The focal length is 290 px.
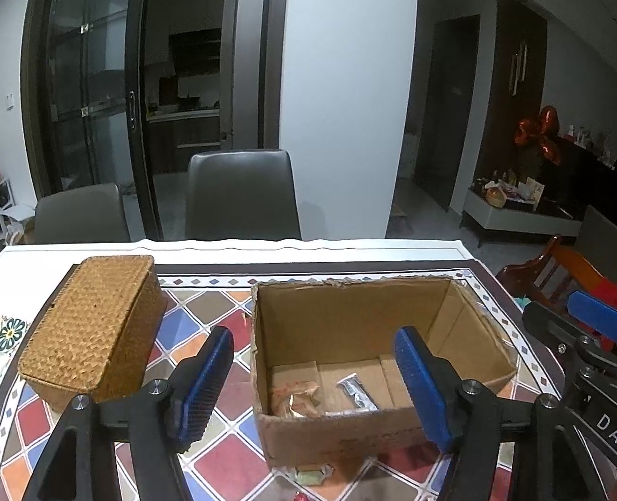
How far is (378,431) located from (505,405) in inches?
6.66

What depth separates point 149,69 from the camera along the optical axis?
8.651ft

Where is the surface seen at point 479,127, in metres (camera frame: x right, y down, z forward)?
(1.488, -1.085, 2.028)

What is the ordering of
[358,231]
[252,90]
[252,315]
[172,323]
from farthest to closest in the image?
[358,231], [252,90], [172,323], [252,315]

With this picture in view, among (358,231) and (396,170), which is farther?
(358,231)

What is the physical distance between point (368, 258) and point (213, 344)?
538mm

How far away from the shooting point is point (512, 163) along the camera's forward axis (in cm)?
207.1

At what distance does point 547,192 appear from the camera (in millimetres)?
2093

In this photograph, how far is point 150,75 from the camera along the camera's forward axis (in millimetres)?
2693

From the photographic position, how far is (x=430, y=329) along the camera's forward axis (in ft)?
1.157

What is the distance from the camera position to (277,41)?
0.983 metres

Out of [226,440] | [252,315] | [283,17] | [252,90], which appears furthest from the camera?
[252,90]

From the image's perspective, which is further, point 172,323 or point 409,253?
point 409,253

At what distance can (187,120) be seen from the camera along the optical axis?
2824 millimetres

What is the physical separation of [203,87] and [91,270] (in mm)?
3407

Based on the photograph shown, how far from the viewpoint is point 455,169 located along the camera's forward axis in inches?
99.51

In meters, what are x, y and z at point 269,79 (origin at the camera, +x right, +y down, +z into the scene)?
(-0.173, -0.741, 1.078)

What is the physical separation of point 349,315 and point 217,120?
318.3cm

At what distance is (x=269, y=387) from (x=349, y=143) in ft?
3.887

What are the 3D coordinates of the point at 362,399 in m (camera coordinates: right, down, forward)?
(0.066, 0.183, 0.314)

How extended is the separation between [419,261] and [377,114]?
890 millimetres

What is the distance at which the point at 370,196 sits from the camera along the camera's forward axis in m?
1.440

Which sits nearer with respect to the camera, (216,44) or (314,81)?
(314,81)
